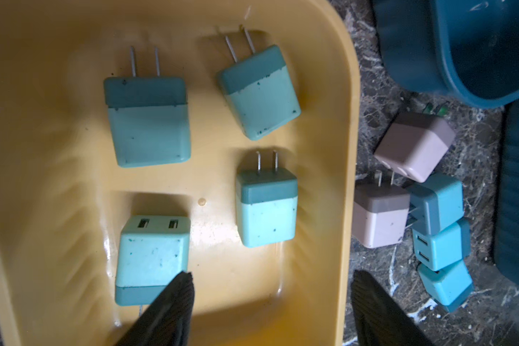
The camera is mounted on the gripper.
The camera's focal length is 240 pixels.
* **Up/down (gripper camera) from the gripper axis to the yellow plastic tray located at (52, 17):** up
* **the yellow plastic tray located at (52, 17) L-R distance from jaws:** left by 100 millimetres
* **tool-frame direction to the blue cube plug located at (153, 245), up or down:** down
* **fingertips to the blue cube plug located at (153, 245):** 89 millimetres
